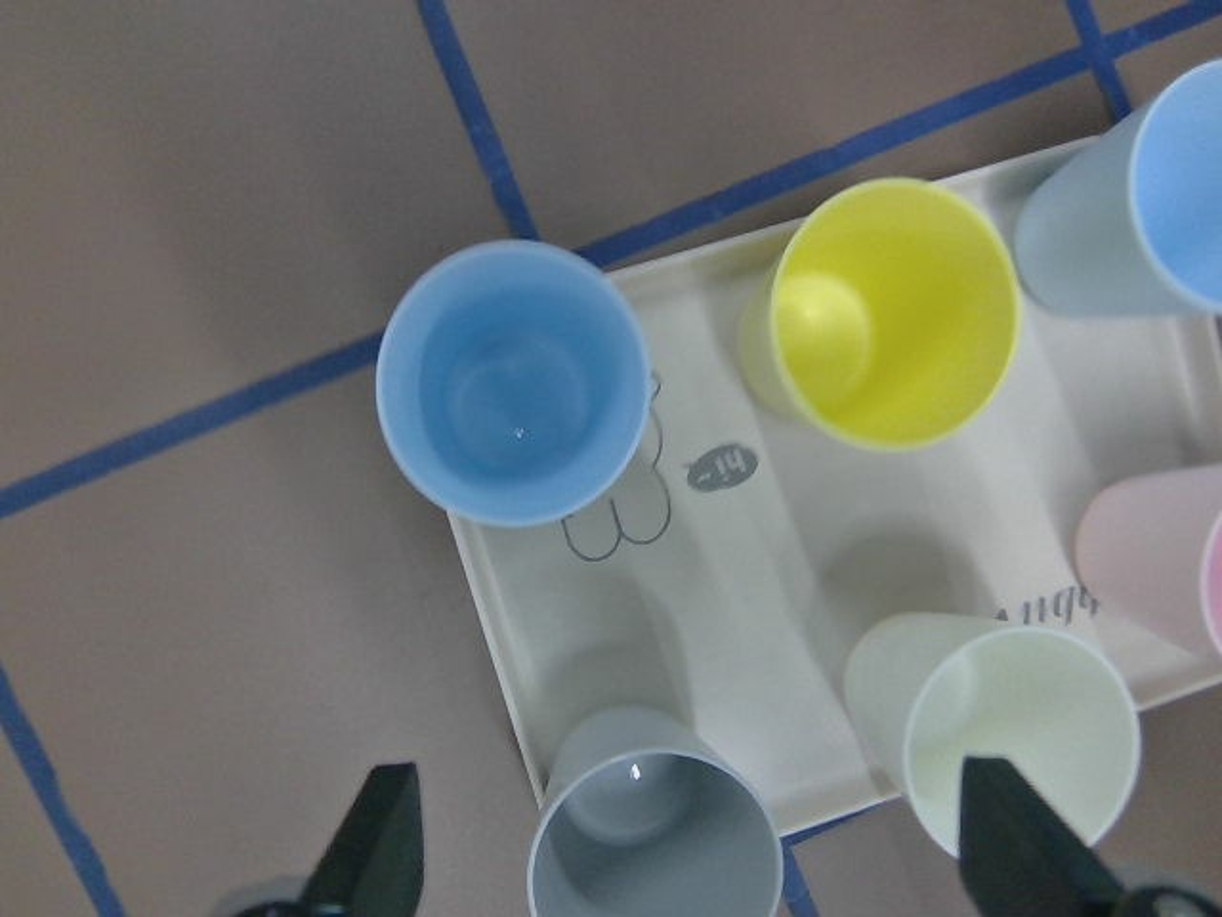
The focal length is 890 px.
Input: Depth to the cup at (516, 390), please.
Output: 31.9 cm
Input: Would you say the cup at (516, 390) is wider than 15 cm? (yes/no)
Output: No
